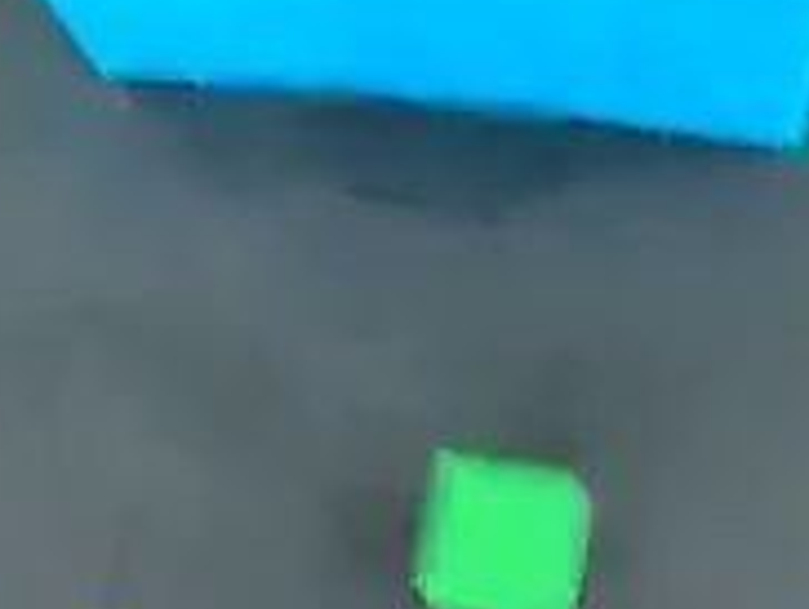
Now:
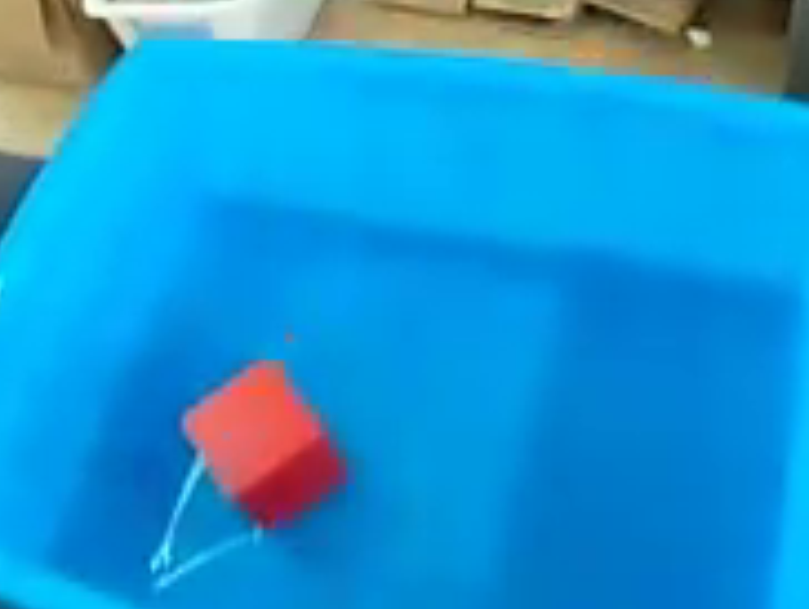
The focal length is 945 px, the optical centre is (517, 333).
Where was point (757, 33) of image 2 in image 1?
out of view
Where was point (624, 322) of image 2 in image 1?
out of view
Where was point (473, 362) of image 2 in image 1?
out of view
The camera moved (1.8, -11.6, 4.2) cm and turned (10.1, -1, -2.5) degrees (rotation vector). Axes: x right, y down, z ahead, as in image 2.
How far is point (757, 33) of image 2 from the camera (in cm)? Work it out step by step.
In image 1: out of view, so can't triangulate
Estimated depth: about 136.5 cm
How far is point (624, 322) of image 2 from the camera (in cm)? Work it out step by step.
In image 1: out of view, so can't triangulate
Estimated depth: about 27.7 cm
